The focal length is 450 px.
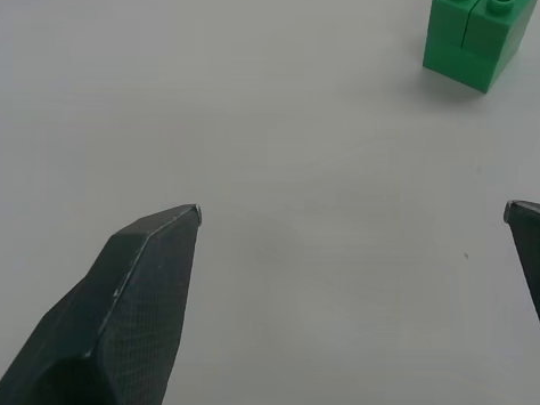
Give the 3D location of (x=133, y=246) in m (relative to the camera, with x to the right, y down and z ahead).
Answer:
(-0.021, 0.007, 0.073)

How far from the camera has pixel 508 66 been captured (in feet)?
0.597

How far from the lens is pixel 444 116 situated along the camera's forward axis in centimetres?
17.7

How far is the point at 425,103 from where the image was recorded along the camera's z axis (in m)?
0.183

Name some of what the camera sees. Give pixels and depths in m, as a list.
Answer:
- green cube (483, 21): 0.157 m

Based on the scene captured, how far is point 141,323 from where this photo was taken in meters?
0.070

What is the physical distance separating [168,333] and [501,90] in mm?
165

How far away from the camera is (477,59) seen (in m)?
0.171

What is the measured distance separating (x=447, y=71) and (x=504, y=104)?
0.028 metres

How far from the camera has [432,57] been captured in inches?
7.28

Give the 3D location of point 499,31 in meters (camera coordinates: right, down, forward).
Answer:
(0.084, -0.063, 0.156)

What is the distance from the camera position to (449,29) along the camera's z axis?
0.169 metres

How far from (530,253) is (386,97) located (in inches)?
4.57

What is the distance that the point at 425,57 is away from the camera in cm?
18.7
